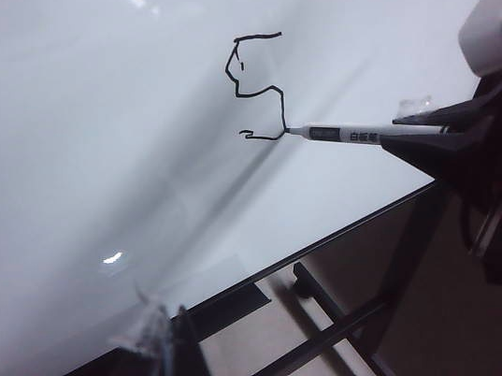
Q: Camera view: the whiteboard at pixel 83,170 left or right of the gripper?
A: Left
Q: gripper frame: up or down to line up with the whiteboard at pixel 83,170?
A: Down
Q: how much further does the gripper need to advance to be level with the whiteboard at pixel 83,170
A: Approximately 7.2 in
